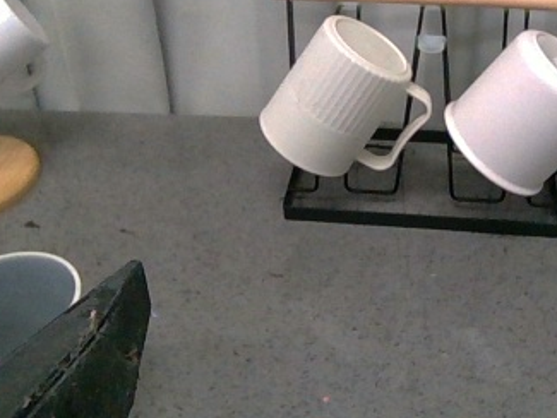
Query: I'm aiming for the cup at (341, 91): left or right from here?
[a] right
[b] left
Result: b
Query: Going 50 centimetres along the direction the fingers point: short of the cup at (341, 91) still?
[a] No
[b] Yes
Result: a
